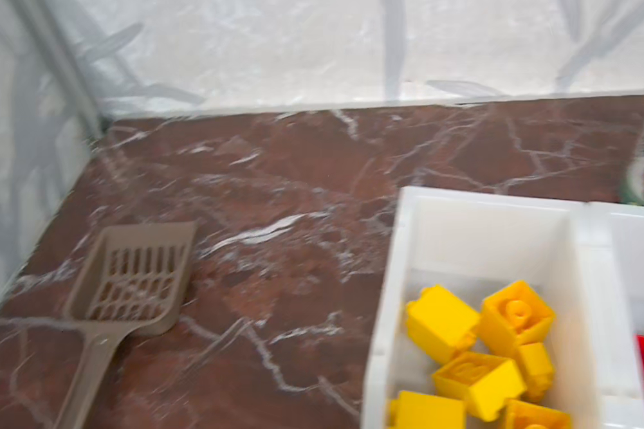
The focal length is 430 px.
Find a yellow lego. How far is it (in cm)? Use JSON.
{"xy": [444, 318], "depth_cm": 29.0}
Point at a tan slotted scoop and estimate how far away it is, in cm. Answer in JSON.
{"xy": [131, 283], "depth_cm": 37.7}
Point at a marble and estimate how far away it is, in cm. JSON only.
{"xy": [230, 402], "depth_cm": 30.3}
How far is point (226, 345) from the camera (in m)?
0.331
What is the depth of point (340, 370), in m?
0.311
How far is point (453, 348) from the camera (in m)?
0.280
